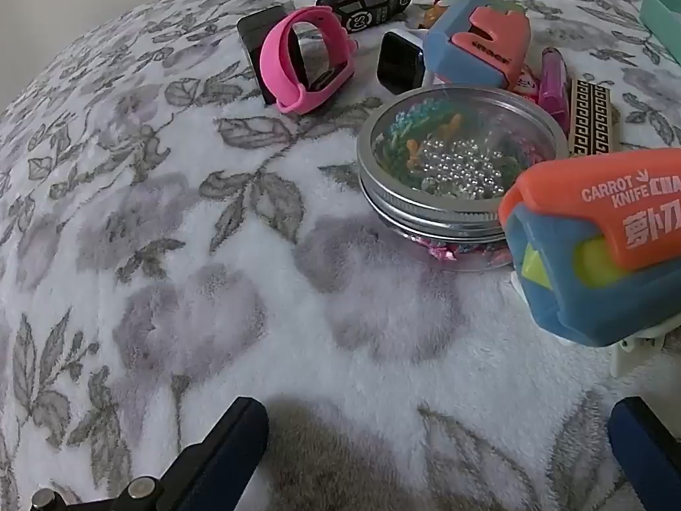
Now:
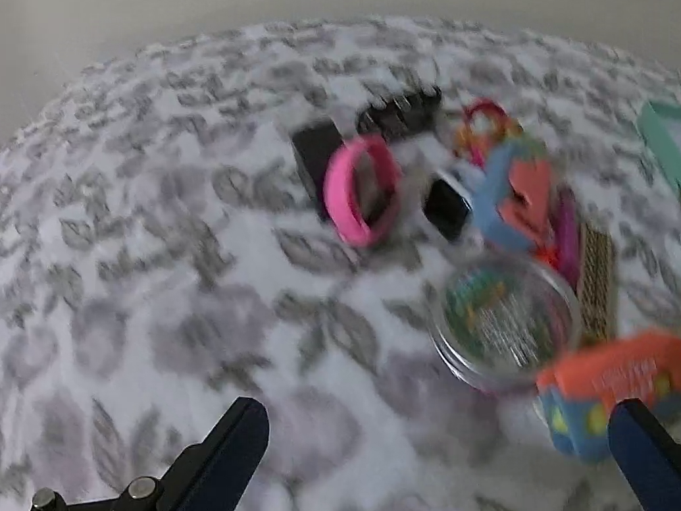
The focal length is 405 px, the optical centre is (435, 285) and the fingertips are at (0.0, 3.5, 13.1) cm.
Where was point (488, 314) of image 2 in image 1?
[433, 145]
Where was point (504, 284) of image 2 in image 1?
[461, 117]
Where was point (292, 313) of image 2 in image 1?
[217, 191]
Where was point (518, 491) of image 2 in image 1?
[484, 401]
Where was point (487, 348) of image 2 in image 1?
[427, 177]
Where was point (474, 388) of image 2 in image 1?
[419, 244]
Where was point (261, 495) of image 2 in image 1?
[148, 403]
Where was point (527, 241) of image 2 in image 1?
[491, 72]
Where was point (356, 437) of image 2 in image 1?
[262, 321]
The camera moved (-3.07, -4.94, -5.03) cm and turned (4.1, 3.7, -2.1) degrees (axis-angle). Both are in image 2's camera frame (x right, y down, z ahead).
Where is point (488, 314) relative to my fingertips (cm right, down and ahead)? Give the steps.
In image 1: (433, 145)
Lens distortion: small
Without the rotation = (433, 145) rotated by (-4.1, -3.7, 2.1) degrees = (412, 176)
Parallax in y = 176 - 314 = -138 px
Pixels from centre = 176 - 285 = -109 px
Depth = (focal length * move down - pixels from centre * move ahead) / parallax = (405 * (-4.94) - (-109) * (-5.03)) / (-138) = (-2000.7 - 548.27) / (-138) = -2548.97 / (-138) = 18.5 cm
Right of the camera = (x - centre x) * depth / focal length = (488 - 435) * 18.5 / 405 = 2.4 cm
Down from the camera = (y - centre y) * depth / focal length = (314 - 285) * 18.5 / 405 = 1.3 cm
From the fingertips = (right, down, depth) - fingertips = (2.4, 1.3, 18.5) - (0.0, 3.5, 13.1) = (2.4, -2.2, 5.4) cm
Between the fingers? no
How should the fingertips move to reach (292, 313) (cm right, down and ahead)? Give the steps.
In image 1: (217, 191)
Lens distortion: too large to triangulate
Estimated depth ~ 20.4 cm
Right of the camera ~ -7.6 cm
Down from the camera ~ 1.4 cm
From the fingertips = (right, down, depth) - fingertips = (-7.6, 1.4, 20.4) - (0.0, 3.5, 13.1) = (-7.6, -2.1, 7.3) cm
Between the fingers? no
